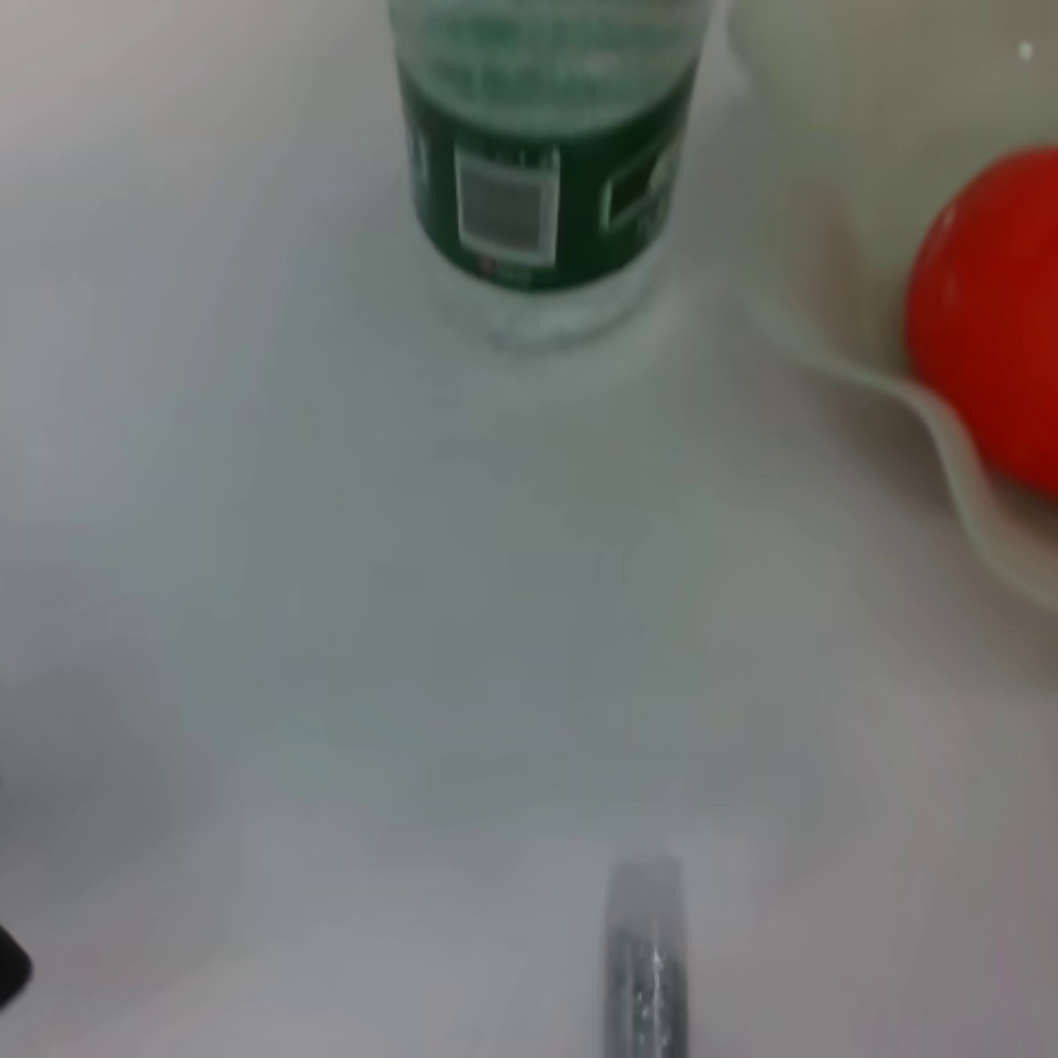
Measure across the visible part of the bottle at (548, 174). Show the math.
True span ≈ 5.5 cm
Opposite edges: (411, 174), (677, 174)
Span in pixels = 677 − 411 = 266 px
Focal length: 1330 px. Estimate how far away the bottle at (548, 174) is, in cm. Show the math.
Distance = focal length × true span ÷ span in pixels = 1330 × 5.5 ÷ 266 = 27.5 cm
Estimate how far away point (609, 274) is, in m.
0.29
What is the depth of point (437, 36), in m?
0.23
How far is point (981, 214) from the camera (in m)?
0.27
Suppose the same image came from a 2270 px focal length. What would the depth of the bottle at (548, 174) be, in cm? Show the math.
Distance = focal length × true span ÷ span in pixels = 2270 × 5.5 ÷ 266 = 46.9 cm
